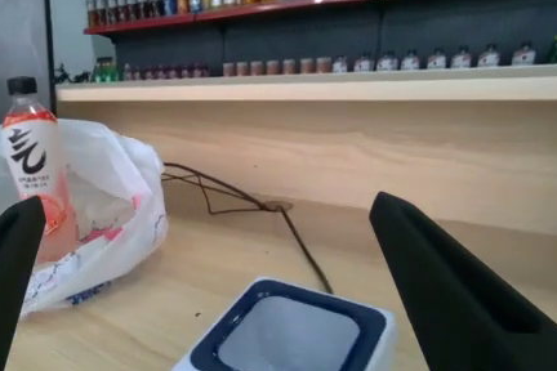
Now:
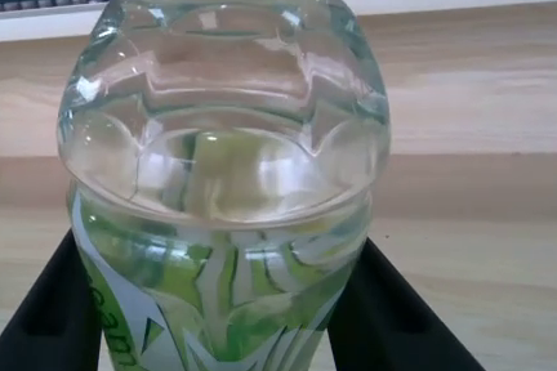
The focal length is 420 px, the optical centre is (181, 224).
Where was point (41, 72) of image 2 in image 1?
[386, 131]
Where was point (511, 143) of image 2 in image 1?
out of view
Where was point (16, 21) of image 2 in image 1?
[422, 86]
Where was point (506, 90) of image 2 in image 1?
out of view
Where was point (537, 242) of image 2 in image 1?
out of view
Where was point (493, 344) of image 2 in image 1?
out of view
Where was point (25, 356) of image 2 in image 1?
on the gripper
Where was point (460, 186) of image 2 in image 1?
out of view
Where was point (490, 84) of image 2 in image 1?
out of view
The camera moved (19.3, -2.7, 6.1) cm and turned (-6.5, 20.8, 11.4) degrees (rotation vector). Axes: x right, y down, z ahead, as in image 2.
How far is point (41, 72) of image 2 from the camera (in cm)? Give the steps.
Match in image 1: (386, 131)
Lens distortion: small
With the camera's turn undone = (386, 131) rotated by (6.5, -20.8, -11.4) degrees = (199, 68)
Parallax in x = 199 − 41 = 158 px
Pixels from centre = 199 − 181 = 18 px
Depth = (focal length × move right − pixels from centre × move ahead) / parallax = (420 × 19.3 − 18 × 6.1) / 158 = (8106 − 109.8) / 158 = 7996.2 / 158 = 50.6 cm
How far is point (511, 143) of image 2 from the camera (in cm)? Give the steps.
Match in image 1: out of view, so can't triangulate
Depth ≈ 43.2 cm
